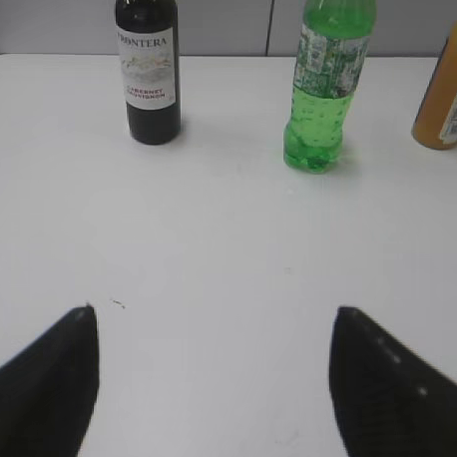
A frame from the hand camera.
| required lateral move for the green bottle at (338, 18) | right |
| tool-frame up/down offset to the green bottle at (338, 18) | up: 0.081 meters |
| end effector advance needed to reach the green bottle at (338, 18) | 0.331 meters |
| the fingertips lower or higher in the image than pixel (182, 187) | lower |
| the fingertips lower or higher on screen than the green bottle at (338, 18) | lower |
